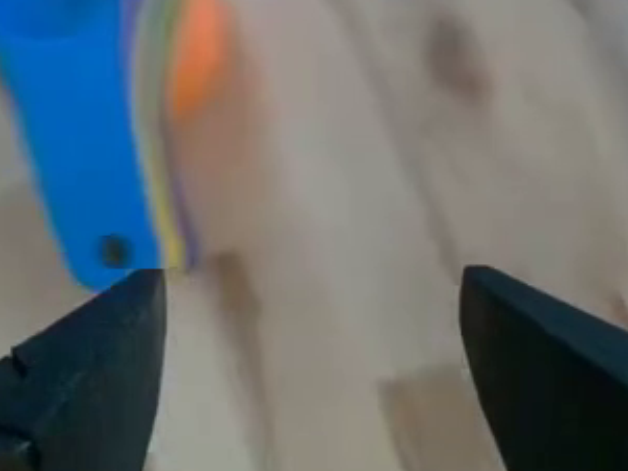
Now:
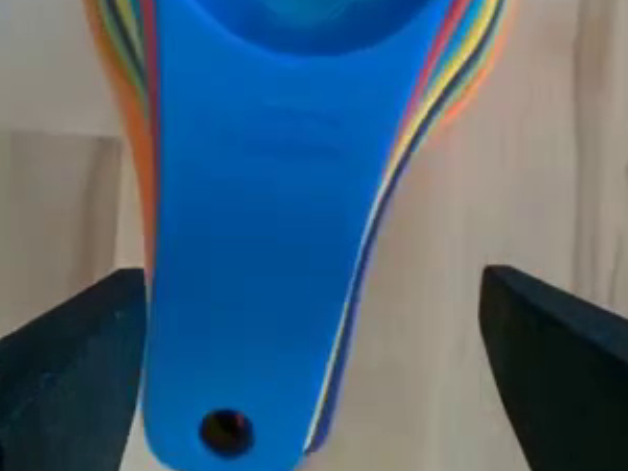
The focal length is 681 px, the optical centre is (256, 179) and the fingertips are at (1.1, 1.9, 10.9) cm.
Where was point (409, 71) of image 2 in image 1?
[117, 14]
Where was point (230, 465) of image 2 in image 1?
[124, 271]
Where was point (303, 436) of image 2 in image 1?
[157, 235]
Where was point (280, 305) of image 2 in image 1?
[104, 161]
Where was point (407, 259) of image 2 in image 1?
[262, 129]
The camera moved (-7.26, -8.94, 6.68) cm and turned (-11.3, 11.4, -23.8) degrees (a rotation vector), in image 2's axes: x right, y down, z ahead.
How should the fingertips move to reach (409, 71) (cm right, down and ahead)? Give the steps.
In image 1: (117, 14)
Lens distortion: small
With the camera's turn undone = (117, 14) rotated by (11.3, -11.4, 23.8) degrees = (76, -227)
Parallax in x = 76 - 409 = -333 px
Pixels from centre = 76 - 256 = -180 px
Depth = (focal length * move right - pixels from centre * move ahead) / parallax = (681 * (-7.26) - (-180) * 6.68) / (-333) = (-4944.06 - (-1202.4)) / (-333) = -3741.66 / (-333) = 11.2 cm
Right of the camera = (x - centre x) * depth / focal length = (409 - 256) * 11.2 / 681 = 2.5 cm
Down from the camera = (y - centre y) * depth / focal length = (71 - 179) * 11.2 / 681 = -1.8 cm
From the fingertips = (right, down, depth) - fingertips = (2.5, -1.8, 11.2) - (1.1, 1.9, 10.9) = (1.4, -3.7, 0.3) cm
Between the fingers? no
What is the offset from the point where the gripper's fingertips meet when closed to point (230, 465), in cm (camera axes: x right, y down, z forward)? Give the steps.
In image 1: (124, 271)
Lens distortion: small
With the camera's turn undone = (124, 271) rotated by (11.3, -11.4, 23.8) degrees = (-21, 47)
Parallax in y = 47 - 465 = -418 px
Pixels from centre = 47 - 179 = -132 px
Depth = (focal length * move down - pixels from centre * move ahead) / parallax = (681 * (-8.94) - (-132) * 6.68) / (-418) = (-6088.14 - (-881.76)) / (-418) = -5206.38 / (-418) = 12.5 cm
Right of the camera = (x - centre x) * depth / focal length = (230 - 256) * 12.5 / 681 = -0.5 cm
Down from the camera = (y - centre y) * depth / focal length = (465 - 179) * 12.5 / 681 = 5.2 cm
From the fingertips = (right, down, depth) - fingertips = (-0.5, 5.2, 12.5) - (1.1, 1.9, 10.9) = (-1.6, 3.3, 1.6) cm
Between the fingers? no
